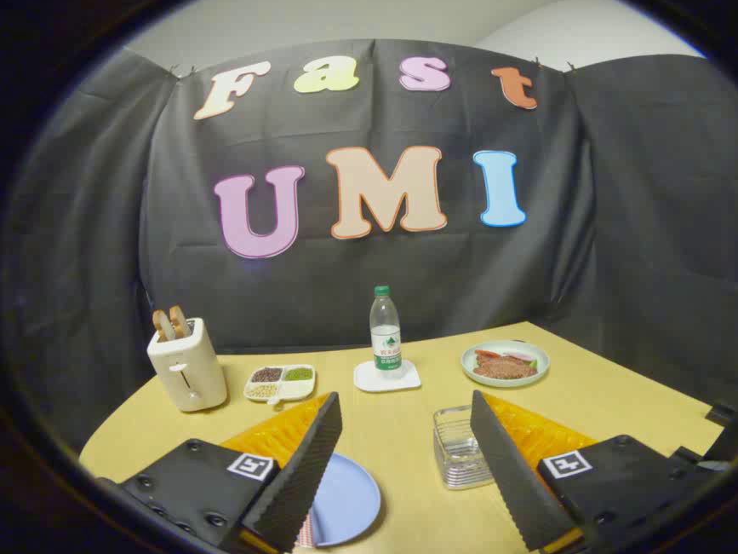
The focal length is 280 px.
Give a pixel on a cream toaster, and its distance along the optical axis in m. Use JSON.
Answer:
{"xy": [187, 369], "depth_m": 0.414}

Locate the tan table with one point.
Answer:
(408, 514)

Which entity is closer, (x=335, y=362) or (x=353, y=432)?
(x=353, y=432)

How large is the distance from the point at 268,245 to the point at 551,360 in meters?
0.830

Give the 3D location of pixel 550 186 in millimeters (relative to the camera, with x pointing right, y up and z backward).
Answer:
(600, 368, -757)

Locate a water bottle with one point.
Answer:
(386, 331)

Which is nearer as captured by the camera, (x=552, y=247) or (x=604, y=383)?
(x=604, y=383)

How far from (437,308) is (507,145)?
27.11 inches

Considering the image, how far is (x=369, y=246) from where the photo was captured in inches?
31.33

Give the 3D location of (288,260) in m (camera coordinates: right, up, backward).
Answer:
(-0.234, 0.056, -0.789)

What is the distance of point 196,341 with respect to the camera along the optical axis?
1.465 ft

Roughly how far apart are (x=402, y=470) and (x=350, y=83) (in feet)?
3.753

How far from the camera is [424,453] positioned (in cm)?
32.0

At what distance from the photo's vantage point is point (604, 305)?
723 millimetres

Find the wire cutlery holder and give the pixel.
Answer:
(455, 449)

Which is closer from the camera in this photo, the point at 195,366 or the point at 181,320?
the point at 195,366

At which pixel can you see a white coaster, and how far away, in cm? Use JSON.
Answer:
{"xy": [377, 383], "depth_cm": 55.0}

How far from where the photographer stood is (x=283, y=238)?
0.779 metres

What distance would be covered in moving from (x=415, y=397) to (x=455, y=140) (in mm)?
845

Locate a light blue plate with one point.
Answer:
(348, 501)

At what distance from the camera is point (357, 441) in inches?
14.46

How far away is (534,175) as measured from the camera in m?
0.783

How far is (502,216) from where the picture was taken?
0.798 meters
